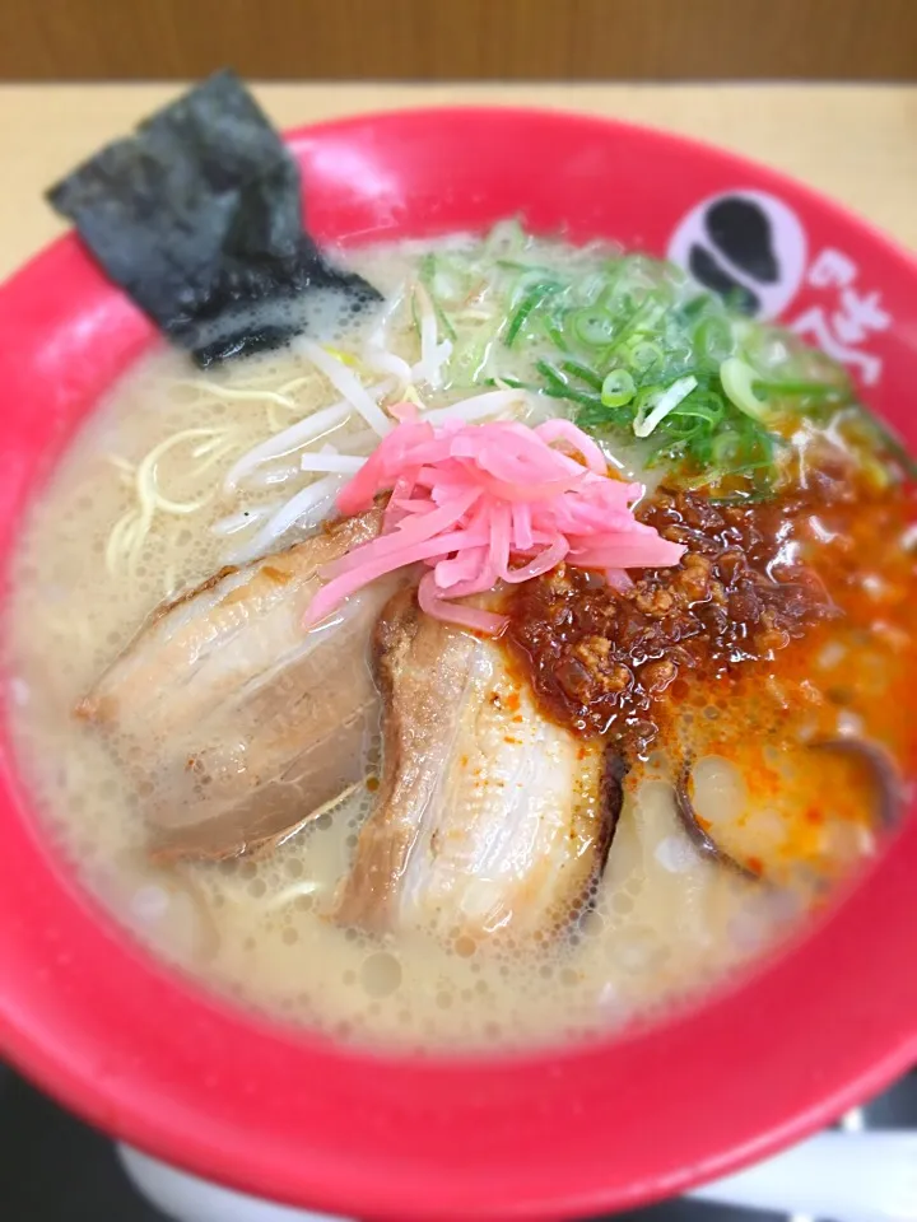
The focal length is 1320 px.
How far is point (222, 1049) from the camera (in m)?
0.227
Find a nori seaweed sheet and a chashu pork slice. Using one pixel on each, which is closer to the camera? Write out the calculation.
Nori seaweed sheet: pixel (205, 223), depth ≈ 31.4 cm
Chashu pork slice: pixel (473, 794), depth ≈ 25.2 cm
Comparison: 25.2 < 31.4
Answer: chashu pork slice
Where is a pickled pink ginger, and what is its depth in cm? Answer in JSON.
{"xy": [489, 513], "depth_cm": 26.0}
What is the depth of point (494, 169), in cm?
32.1
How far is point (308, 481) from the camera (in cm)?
29.9
